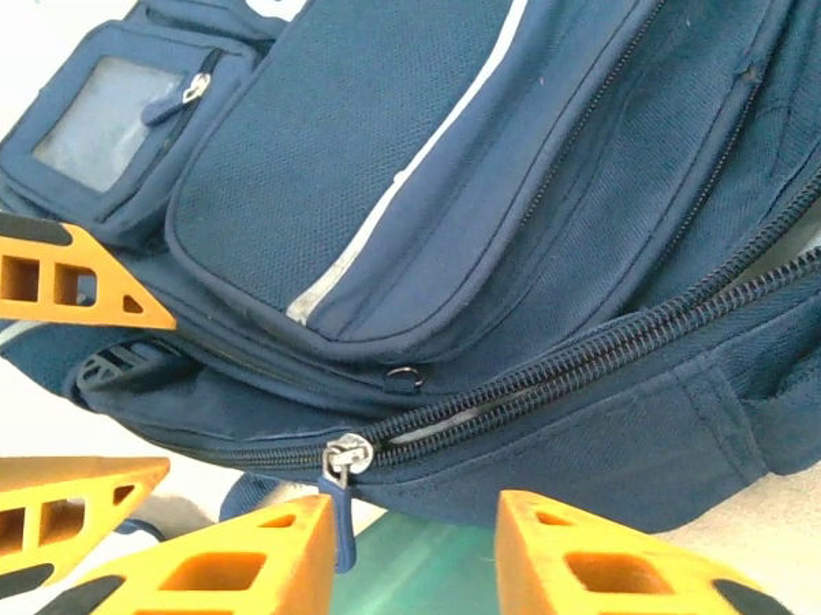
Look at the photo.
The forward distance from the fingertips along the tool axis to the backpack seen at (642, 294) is 8.3 cm.
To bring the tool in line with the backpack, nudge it right.
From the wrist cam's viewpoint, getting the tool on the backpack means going up.
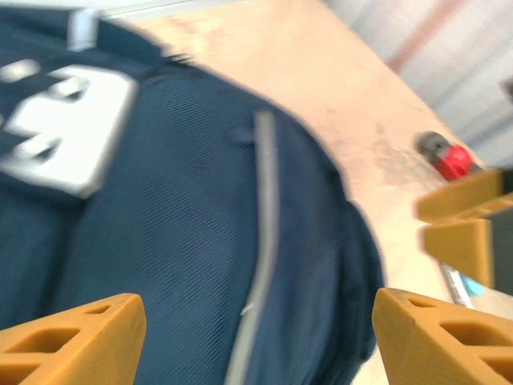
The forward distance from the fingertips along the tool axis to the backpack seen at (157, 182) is 13.8 cm.
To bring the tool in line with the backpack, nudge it left.
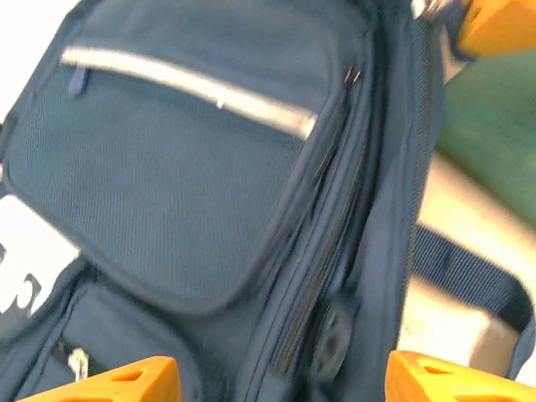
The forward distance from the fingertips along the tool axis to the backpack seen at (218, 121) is 13.4 cm.
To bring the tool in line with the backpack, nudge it left.
